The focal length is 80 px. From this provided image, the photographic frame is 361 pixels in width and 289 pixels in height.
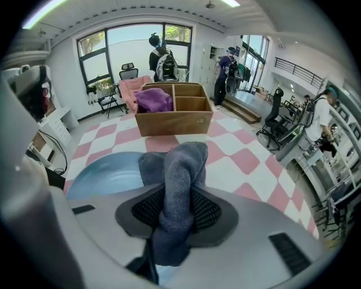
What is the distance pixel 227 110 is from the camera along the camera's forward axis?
7.738 feet

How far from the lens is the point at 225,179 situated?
0.500 ft

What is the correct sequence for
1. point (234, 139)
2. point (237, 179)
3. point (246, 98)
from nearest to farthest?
point (237, 179) < point (234, 139) < point (246, 98)

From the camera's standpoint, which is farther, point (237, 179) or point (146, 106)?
point (146, 106)

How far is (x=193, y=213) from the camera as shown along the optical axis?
8.5 cm

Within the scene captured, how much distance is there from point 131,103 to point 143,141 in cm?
135.3

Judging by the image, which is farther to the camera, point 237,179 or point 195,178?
point 237,179

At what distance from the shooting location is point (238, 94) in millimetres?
3187

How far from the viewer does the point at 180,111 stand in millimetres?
242

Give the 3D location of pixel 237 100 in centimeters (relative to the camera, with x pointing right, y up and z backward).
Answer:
(208.9, 149.5, -250.1)

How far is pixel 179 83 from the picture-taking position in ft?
0.871

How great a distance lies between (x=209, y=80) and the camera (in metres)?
2.388

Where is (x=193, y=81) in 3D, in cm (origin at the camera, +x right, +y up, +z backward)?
(48.1, 201.2, -245.5)

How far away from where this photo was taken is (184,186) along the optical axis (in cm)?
9.2

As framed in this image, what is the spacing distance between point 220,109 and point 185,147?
2.761 m

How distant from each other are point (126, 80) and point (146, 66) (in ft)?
3.598

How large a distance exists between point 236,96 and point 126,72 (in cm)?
393.5

